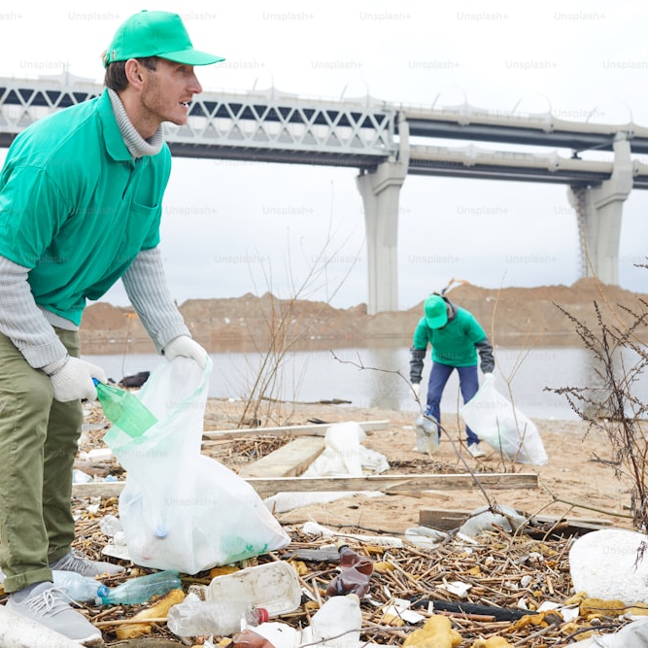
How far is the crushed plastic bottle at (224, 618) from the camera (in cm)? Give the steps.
Edge pixels: (167, 618), (268, 618)
Actual span ≈ 29.7 cm
Span in pixels = 268 - 167 = 101 px
Focal length ≈ 640 px
Depth = focal length * actual span / span in pixels = 640 * 29.7 / 101 = 188.2 cm
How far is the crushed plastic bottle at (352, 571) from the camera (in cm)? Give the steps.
Edge pixels: (345, 545), (330, 596)
Actual span ≈ 18.0 cm
Span in pixels = sqrt((345 - 330)^2 + (596 - 545)^2) = 53 px
Depth = focal length * actual span / span in pixels = 640 * 18.0 / 53 = 217.4 cm
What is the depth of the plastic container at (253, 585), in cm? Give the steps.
Edge pixels: (205, 598), (299, 577)
Actual span ≈ 29.7 cm
Span in pixels = sqrt((299 - 205)^2 + (598 - 577)^2) = 96 px
Depth = focal length * actual span / span in pixels = 640 * 29.7 / 96 = 198.0 cm
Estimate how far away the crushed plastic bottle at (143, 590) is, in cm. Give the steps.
Edge pixels: (95, 600), (181, 580)
Actual span ≈ 29.1 cm
Span in pixels = sqrt((181 - 95)^2 + (600 - 580)^2) = 88 px
Depth = focal length * actual span / span in pixels = 640 * 29.1 / 88 = 211.6 cm
